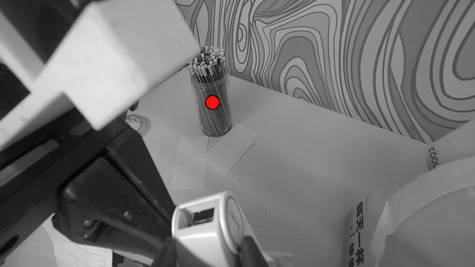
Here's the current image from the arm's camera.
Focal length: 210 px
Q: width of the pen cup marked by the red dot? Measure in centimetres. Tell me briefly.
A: About 7.2 cm, judging by the image.
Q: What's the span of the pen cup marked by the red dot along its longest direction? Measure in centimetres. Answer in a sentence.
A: That's around 20.0 cm.
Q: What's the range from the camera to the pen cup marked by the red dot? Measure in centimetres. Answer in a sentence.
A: I'd say 47.2 cm.
